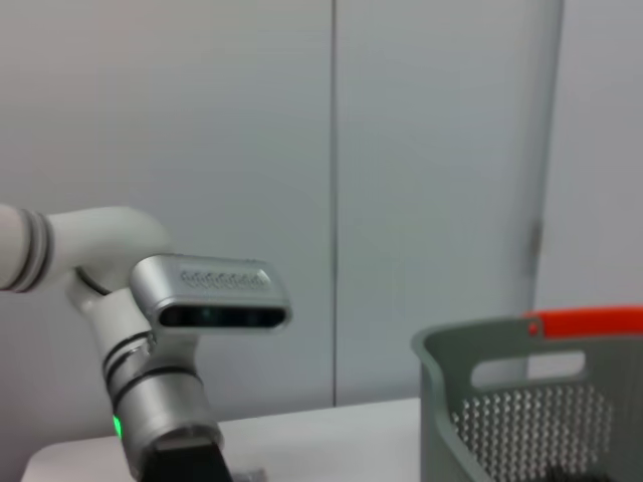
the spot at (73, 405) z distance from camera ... 694 millimetres
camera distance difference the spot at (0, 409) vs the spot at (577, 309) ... 146 millimetres
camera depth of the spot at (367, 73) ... 655 millimetres
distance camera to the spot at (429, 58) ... 665 millimetres
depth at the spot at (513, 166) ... 725 millimetres
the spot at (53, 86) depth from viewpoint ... 593 millimetres
